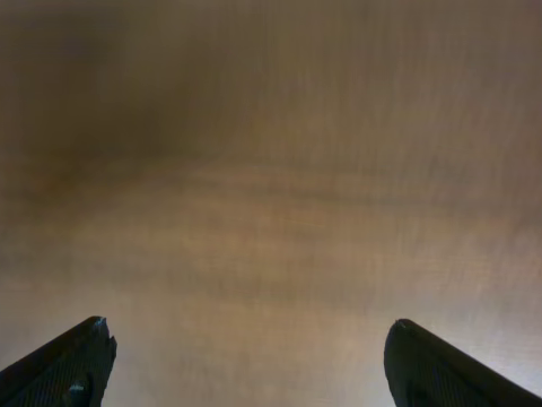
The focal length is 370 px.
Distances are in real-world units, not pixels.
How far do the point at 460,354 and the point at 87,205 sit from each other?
26.0 centimetres

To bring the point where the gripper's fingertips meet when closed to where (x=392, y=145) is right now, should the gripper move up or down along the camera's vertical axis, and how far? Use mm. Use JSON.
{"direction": "up", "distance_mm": 73}

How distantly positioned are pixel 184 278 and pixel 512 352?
0.690 ft

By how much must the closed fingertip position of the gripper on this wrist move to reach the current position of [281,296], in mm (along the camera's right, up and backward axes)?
(13, -27, -150)

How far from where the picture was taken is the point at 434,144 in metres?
0.248

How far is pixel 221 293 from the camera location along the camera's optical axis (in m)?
0.249

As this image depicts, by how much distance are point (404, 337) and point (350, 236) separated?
0.159 m

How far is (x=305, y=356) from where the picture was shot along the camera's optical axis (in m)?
0.239

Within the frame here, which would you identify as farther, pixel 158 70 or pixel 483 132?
pixel 158 70

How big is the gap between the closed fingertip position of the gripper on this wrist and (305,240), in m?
0.156

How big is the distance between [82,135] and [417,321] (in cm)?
27.0

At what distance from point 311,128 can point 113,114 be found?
149 millimetres

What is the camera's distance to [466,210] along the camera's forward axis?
0.241 metres

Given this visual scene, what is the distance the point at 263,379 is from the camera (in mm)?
240

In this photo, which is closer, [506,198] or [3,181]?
[506,198]

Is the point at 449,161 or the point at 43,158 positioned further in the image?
the point at 43,158

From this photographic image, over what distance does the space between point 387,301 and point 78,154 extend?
0.804ft

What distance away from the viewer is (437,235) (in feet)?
0.789

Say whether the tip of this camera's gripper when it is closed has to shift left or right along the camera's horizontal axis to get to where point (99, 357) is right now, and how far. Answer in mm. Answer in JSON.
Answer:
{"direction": "left", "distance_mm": 36}

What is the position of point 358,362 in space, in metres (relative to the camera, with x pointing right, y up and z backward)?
(0.055, -0.101, -0.236)

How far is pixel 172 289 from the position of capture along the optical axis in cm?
25.2

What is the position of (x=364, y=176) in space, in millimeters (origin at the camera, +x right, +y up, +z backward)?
(62, 18, -249)

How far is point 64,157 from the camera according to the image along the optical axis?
0.889 ft

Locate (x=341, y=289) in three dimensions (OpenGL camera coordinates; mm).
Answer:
(45, -56, -242)

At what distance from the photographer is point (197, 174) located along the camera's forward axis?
0.852 ft
